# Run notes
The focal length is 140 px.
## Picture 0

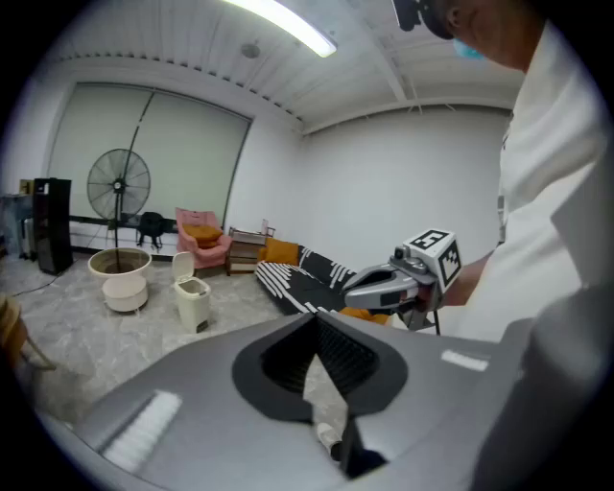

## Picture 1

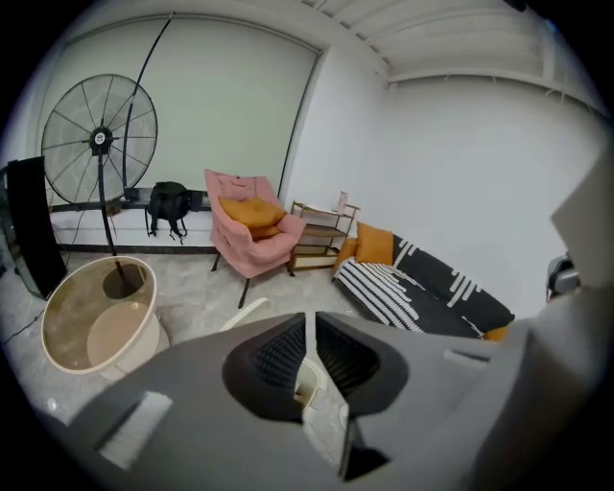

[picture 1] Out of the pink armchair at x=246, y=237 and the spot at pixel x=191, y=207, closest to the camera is the pink armchair at x=246, y=237.
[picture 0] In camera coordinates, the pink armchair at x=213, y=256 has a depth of 1.62m.
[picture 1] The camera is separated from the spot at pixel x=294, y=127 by 1.33m.
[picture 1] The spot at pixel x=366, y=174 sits 1.72m from the camera.
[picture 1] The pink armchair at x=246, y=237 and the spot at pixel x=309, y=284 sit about 0.87m from each other.
